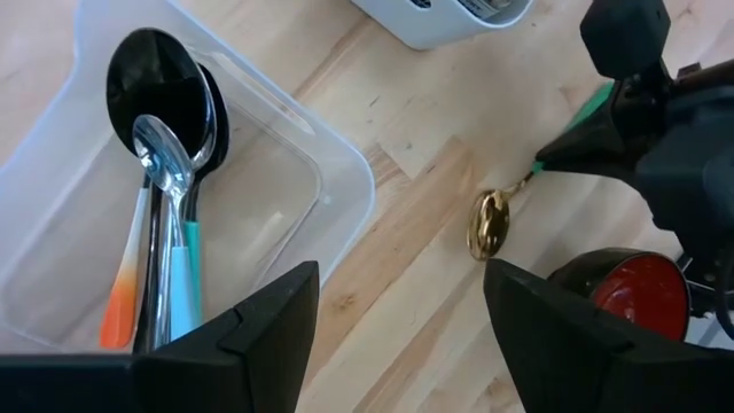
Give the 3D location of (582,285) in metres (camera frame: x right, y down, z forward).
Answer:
(0.151, 0.054, 0.264)

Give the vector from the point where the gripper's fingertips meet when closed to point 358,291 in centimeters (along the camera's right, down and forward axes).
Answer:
(-1.9, 4.0, 16.0)

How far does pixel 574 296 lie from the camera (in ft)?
0.26

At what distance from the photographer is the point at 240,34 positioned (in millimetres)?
222

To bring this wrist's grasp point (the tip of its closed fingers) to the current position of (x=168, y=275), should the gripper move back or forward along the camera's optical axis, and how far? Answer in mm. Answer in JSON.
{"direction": "forward", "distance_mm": 91}

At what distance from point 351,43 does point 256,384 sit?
0.23 m

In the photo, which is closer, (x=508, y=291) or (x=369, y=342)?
(x=508, y=291)

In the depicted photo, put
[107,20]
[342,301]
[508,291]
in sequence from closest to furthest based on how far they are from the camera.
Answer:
[508,291], [107,20], [342,301]

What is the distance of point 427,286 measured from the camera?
0.939ft

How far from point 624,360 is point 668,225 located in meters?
0.19

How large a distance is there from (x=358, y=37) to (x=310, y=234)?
0.442ft

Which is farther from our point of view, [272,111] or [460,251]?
[460,251]

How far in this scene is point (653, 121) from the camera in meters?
0.22

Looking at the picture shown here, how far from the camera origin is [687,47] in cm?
33.8

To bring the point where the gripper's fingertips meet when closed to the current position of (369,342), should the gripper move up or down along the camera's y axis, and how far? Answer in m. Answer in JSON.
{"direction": "down", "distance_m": 0.080}

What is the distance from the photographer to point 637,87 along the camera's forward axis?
225 mm

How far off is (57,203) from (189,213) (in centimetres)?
7.6

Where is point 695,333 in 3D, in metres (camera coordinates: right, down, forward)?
(0.319, 0.121, 0.361)

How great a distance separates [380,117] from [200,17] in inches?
4.87

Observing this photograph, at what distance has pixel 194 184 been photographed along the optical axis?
0.20 m

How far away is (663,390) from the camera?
1.97 inches

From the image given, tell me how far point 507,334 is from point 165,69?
180 mm

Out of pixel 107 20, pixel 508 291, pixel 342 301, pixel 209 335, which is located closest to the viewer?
pixel 209 335

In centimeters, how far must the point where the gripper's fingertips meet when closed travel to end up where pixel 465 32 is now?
14.8

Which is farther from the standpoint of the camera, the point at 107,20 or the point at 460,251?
the point at 460,251

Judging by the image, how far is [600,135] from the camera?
0.25 meters

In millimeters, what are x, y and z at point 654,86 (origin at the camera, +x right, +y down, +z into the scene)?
(169, -73, 219)
